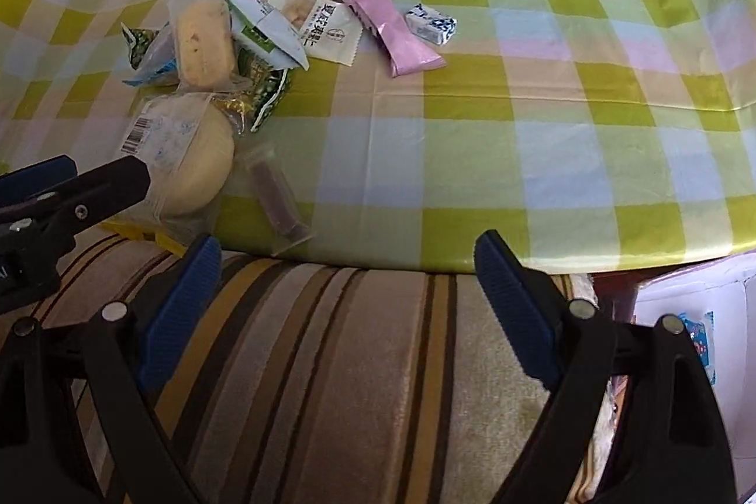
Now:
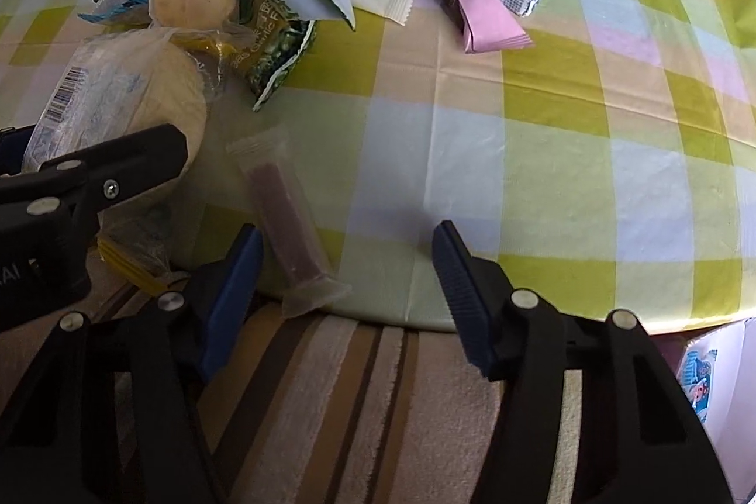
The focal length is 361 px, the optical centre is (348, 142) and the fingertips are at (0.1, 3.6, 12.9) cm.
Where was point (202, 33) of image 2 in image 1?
[218, 85]
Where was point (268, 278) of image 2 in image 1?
[261, 236]
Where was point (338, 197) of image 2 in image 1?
[309, 181]
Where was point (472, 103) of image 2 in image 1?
[399, 112]
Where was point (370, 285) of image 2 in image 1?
[331, 235]
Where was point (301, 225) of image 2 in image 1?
[284, 198]
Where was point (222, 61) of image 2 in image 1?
[229, 101]
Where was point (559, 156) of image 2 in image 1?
[468, 138]
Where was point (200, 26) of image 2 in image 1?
[216, 81]
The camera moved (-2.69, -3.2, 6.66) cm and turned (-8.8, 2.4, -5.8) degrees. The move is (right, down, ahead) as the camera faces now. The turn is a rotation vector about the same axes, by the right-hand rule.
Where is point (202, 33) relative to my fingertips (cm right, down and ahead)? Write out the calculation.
Same point in image 1: (218, 85)
Lens distortion: too large to triangulate
Depth by eye ≈ 12.9 cm
Right of the camera ≈ -5.7 cm
Down from the camera ≈ -4.3 cm
Offset = (right, down, depth) - fingertips = (-5.7, -4.3, 12.9) - (0.1, 3.6, 12.9) = (-5.8, -7.9, 0.0) cm
Between the fingers? no
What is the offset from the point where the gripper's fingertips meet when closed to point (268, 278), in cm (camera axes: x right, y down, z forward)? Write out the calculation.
Same point in image 1: (261, 236)
Lens distortion: small
With the camera's turn undone = (261, 236) rotated by (8.8, -2.4, 5.8) degrees = (241, 170)
Parallax in y = 170 - 278 = -108 px
Pixels from centre = 170 - 142 = 28 px
Depth = (focal length * move down - pixels from centre * move ahead) / parallax = (361 * (-3.2) - 28 * 6.66) / (-108) = (-1155.2 - 186.48) / (-108) = -1341.68 / (-108) = 12.4 cm
Right of the camera ≈ -3.0 cm
Down from the camera ≈ 5.0 cm
Offset = (right, down, depth) - fingertips = (-3.0, 5.0, 12.4) - (0.1, 3.6, 12.9) = (-3.1, 1.4, -0.5) cm
Between the fingers? maybe
